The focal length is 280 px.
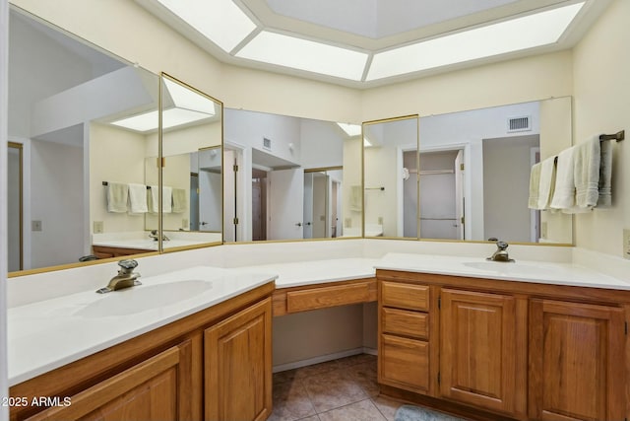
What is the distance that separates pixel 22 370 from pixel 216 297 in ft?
1.89

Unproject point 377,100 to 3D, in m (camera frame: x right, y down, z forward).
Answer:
(0.54, -0.95, 2.38)

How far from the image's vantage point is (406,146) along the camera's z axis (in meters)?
2.29

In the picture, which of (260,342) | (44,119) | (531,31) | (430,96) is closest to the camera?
(44,119)

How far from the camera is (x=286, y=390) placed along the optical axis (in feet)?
6.31

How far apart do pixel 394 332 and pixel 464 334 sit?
0.40 meters

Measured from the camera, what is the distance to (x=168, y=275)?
1544mm

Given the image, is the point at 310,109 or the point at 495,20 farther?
the point at 310,109

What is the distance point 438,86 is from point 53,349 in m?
2.57

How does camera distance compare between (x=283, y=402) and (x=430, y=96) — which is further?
(x=430, y=96)

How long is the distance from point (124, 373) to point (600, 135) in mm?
2329

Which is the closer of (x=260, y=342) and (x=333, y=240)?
(x=260, y=342)

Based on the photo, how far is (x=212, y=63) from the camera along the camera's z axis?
75.8 inches

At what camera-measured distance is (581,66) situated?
1.76 meters

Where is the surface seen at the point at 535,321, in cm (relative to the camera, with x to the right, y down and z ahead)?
(117, 59, 147)

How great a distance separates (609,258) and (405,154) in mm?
1375

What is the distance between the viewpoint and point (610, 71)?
149 centimetres

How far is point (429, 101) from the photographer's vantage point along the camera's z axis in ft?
7.25

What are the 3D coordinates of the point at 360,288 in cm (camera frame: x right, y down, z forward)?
(30, 51, 181)

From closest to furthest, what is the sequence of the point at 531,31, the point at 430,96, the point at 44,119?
the point at 44,119, the point at 531,31, the point at 430,96

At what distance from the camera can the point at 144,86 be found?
59.2 inches

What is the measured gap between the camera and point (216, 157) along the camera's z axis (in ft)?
6.38

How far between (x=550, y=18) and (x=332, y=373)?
276 cm
